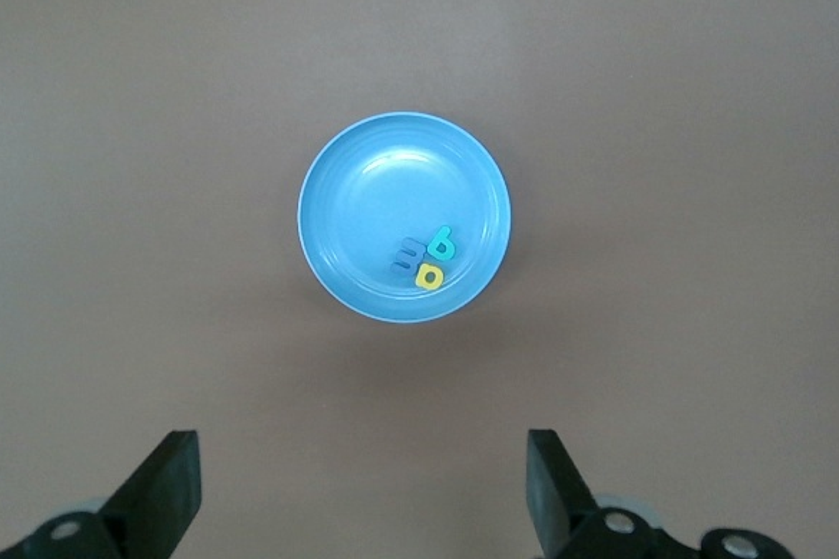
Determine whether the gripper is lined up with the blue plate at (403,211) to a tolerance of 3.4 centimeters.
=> No.
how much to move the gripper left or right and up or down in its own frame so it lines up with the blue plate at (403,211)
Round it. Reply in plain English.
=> To line the gripper up with the blue plate at (403,211) in its own frame, it should move 1 centimeter right and 5 centimeters up.
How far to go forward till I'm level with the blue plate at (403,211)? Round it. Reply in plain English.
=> Depth-wise, along the approach, the blue plate at (403,211) lies in front of the fingers by 38 centimeters.
